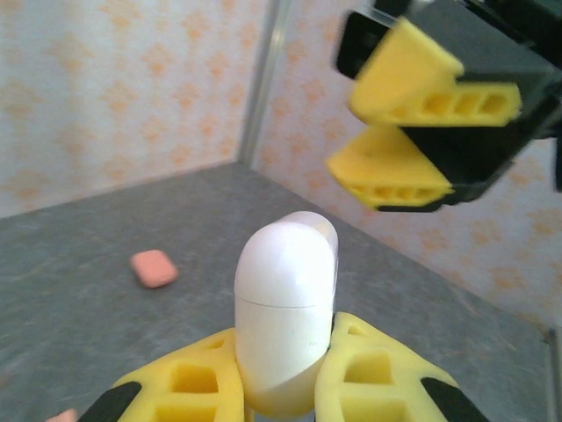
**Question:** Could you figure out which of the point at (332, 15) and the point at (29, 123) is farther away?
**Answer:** The point at (332, 15)

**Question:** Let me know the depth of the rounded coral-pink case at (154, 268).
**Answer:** 17.6 in

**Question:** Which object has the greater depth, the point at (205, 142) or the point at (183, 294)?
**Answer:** The point at (205, 142)

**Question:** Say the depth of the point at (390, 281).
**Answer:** 23.2 in

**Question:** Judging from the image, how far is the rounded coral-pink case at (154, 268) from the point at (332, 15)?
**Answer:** 23.1 in

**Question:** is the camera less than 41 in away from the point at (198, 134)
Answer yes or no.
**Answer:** Yes

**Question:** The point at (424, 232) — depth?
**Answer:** 27.4 in

